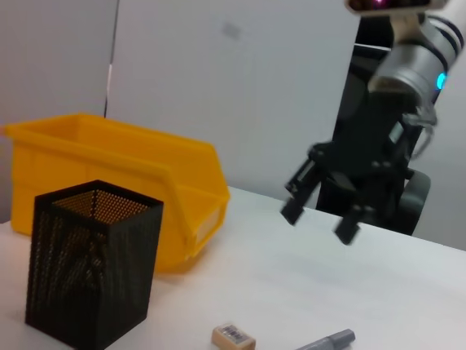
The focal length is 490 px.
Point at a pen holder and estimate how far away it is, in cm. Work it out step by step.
Location: (89, 272)
Edges: (29, 259), (153, 270)
Size in pixels = sqrt((153 - 29)^2 + (270 - 259)^2) = 124 px
Physical size: about 9.7 cm
Distance from the camera = focal length * physical size / size in pixels = 490 * 9.7 / 124 = 38.3 cm
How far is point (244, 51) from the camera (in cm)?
83.9
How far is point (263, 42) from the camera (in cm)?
83.0
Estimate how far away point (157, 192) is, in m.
0.492
